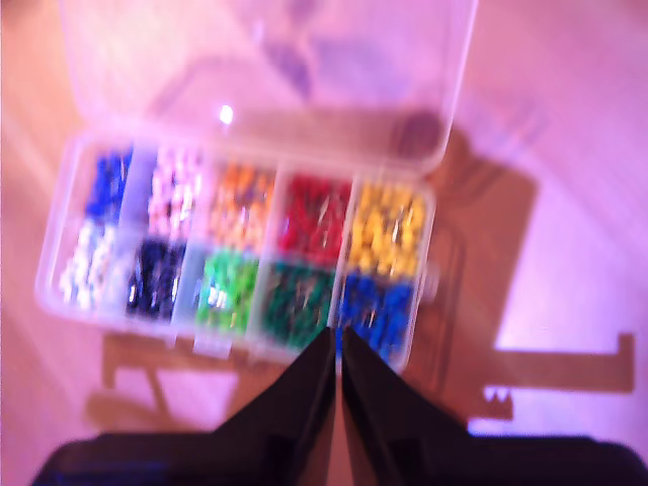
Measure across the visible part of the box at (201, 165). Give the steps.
Actual size: about 13.8 cm
Edge pixels: (64, 153), (426, 185)
Size in the image = sqrt((426 - 64)^2 + (185 - 153)^2) = 363 px
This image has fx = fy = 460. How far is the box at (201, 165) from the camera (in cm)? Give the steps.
Depth = focal length * actual size / size in the image = 460 * 13.8 / 363 = 17.5 cm
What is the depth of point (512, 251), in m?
0.15
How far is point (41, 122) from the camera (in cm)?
18.1
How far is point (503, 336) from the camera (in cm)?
15.4
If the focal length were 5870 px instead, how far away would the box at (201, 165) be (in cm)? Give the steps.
Depth = focal length * actual size / size in the image = 5870 * 13.8 / 363 = 223.2 cm
